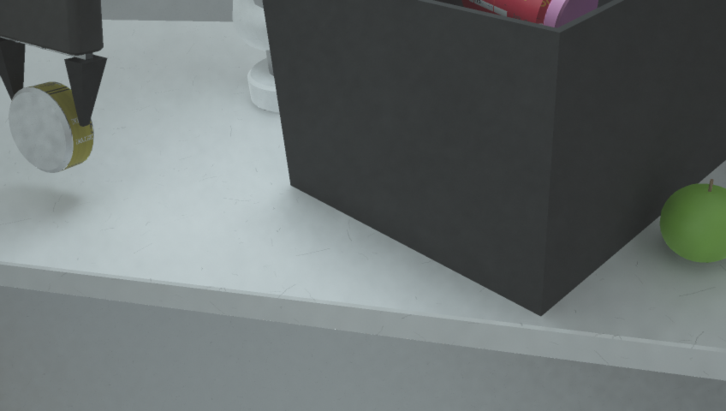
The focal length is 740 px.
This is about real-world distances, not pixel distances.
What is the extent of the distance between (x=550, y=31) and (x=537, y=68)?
0.089 feet

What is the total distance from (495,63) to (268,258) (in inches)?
10.68

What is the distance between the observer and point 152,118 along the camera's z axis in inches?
35.83

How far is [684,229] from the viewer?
56.9 cm

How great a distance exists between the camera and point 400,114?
0.576m

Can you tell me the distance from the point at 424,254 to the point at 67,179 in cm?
41.0

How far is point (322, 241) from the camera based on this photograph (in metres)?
0.661

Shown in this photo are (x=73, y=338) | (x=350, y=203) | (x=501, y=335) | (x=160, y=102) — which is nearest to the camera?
(x=501, y=335)

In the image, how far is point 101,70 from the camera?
0.682m

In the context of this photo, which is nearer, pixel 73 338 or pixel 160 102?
pixel 160 102

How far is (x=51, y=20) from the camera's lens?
25.60 inches

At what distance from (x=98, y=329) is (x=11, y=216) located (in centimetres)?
113.6

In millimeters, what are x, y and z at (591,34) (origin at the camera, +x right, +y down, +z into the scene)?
(142, -107, 464)

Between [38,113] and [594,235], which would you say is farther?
[38,113]

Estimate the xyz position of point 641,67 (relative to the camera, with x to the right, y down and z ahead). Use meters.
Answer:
(0.198, -0.098, 0.528)

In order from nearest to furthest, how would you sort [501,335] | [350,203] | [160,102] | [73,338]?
[501,335] < [350,203] < [160,102] < [73,338]

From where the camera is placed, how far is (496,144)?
1.688ft

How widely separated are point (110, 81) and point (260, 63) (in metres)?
0.234

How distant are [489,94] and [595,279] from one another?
18.7 centimetres

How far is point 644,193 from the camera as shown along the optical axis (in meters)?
0.611

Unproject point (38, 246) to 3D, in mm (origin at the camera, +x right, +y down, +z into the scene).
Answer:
(-302, 38, 691)

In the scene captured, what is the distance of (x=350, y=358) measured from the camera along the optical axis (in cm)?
164.9

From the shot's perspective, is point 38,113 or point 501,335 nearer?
point 501,335
